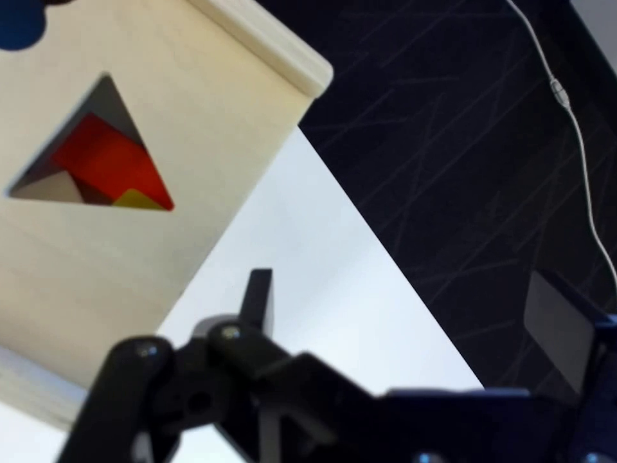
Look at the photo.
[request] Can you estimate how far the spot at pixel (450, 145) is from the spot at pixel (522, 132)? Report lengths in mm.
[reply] 220 millimeters
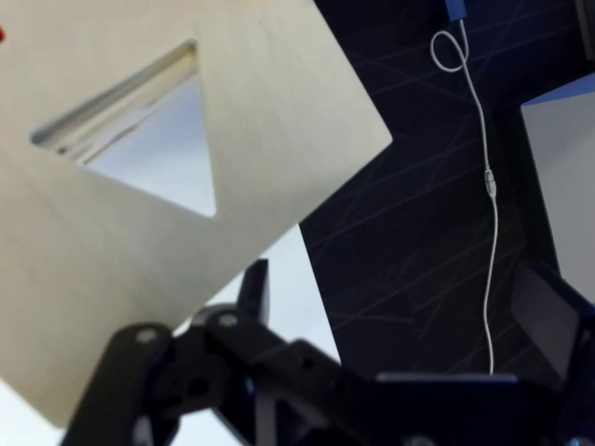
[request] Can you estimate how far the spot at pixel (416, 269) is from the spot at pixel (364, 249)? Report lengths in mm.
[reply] 180 millimeters
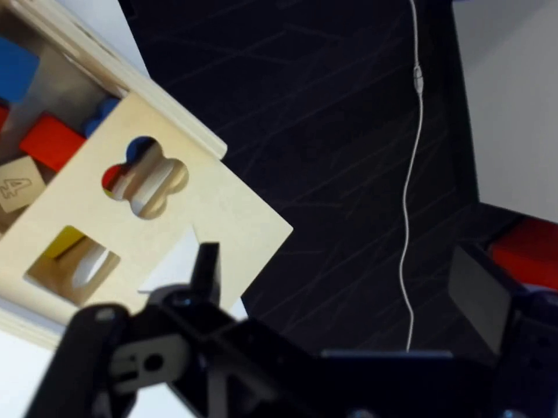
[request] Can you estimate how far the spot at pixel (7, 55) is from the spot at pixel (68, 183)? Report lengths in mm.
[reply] 87 millimeters
